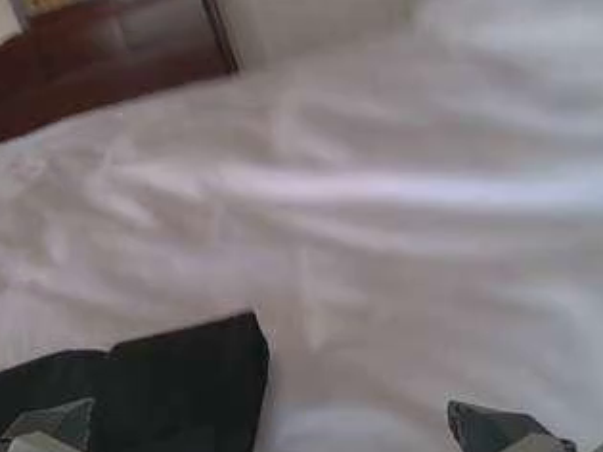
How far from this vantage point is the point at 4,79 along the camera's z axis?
3.08 meters

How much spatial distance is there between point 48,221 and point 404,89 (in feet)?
1.48

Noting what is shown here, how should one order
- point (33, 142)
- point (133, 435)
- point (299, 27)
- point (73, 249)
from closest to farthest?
point (133, 435) → point (73, 249) → point (33, 142) → point (299, 27)

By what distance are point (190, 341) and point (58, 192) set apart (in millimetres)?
653

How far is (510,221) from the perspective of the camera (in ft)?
1.68

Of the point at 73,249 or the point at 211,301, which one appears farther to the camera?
the point at 73,249

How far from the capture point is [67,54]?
10.039 feet

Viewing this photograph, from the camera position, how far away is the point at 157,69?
3090 mm

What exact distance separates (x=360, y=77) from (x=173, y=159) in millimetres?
319

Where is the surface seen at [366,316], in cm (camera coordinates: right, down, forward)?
(3.8, 5.4, 44.8)

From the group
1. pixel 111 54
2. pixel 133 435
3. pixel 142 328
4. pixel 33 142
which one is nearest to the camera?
pixel 133 435

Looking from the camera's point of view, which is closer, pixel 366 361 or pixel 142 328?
pixel 366 361

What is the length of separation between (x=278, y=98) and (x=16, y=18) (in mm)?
2731

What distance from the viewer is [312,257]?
0.56 m

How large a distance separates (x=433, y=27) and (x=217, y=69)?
1827mm

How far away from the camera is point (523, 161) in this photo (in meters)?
0.56

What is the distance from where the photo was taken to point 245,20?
3501 millimetres

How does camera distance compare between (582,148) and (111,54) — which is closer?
(582,148)

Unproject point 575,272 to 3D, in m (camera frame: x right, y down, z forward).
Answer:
(0.145, 0.025, 0.412)

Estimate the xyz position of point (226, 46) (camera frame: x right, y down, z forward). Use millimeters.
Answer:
(-310, -735, 3081)

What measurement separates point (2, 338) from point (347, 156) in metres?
0.34

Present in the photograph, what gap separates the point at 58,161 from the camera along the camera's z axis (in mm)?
1175

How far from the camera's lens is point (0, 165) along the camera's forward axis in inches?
56.07
